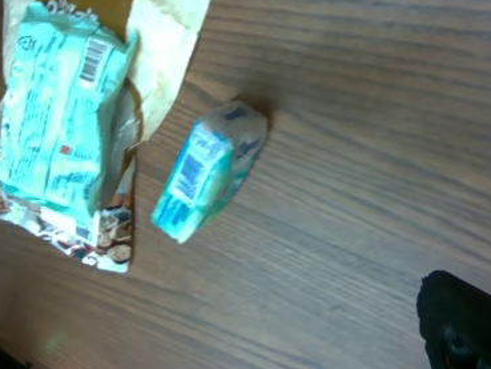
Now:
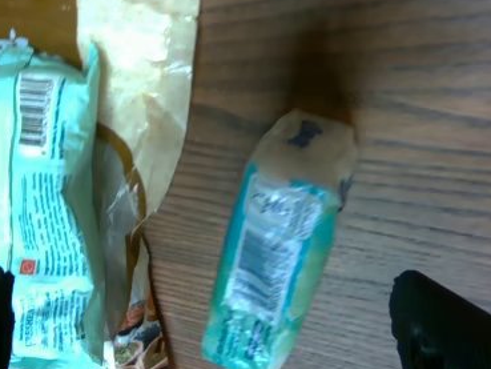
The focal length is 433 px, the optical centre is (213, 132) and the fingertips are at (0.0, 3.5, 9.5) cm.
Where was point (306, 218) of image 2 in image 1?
[216, 152]
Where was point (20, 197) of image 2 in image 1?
[71, 109]
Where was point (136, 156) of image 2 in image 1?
[143, 103]
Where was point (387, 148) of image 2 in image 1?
[285, 136]
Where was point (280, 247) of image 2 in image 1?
[201, 164]
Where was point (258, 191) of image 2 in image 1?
[197, 134]
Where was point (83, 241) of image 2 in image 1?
[101, 143]
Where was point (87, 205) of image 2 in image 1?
[107, 123]
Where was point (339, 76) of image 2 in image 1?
[270, 89]
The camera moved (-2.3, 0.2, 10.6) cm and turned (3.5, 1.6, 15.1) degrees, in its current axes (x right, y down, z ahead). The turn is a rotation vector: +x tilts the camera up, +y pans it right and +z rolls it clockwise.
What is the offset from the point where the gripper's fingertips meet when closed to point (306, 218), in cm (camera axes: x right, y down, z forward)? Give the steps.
In image 1: (216, 152)
Lens distortion: small
Without the rotation = (216, 152) rotated by (-3.5, -1.6, -15.1) degrees = (213, 178)
Parallax in x = 213 - 306 = -93 px
Pixels from centre = 213 - 213 = 0 px
Depth = (focal length * move right - pixels from centre * move ahead) / parallax = (433 * (-2.3) - 0 * 10.6) / (-93) = (-995.9 - 0) / (-93) = -995.9 / (-93) = 10.7 cm
Right of the camera = (x - centre x) * depth / focal length = (306 - 213) * 10.7 / 433 = 2.3 cm
Down from the camera = (y - centre y) * depth / focal length = (218 - 132) * 10.7 / 433 = 2.1 cm
Offset = (right, down, depth) - fingertips = (2.3, 2.1, 10.7) - (0.0, 3.5, 9.5) = (2.3, -1.4, 1.2) cm
Is that point where the fingertips would close? no
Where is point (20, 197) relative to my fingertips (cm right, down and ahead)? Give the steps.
In image 1: (71, 109)
Lens distortion: small
Without the rotation = (71, 109) rotated by (-3.5, -1.6, -15.1) degrees = (60, 175)
Parallax in x = 60 - 20 = 40 px
Pixels from centre = 60 - 213 = -153 px
Depth = (focal length * move right - pixels from centre * move ahead) / parallax = (433 * (-2.3) - (-153) * 10.6) / 40 = (-995.9 - (-1621.8)) / 40 = 625.9 / 40 = 15.6 cm
Right of the camera = (x - centre x) * depth / focal length = (20 - 213) * 15.6 / 433 = -7.0 cm
Down from the camera = (y - centre y) * depth / focal length = (197 - 132) * 15.6 / 433 = 2.3 cm
Offset = (right, down, depth) - fingertips = (-7.0, 2.3, 15.6) - (0.0, 3.5, 9.5) = (-7.0, -1.2, 6.1) cm
Is that point where the fingertips would close? no
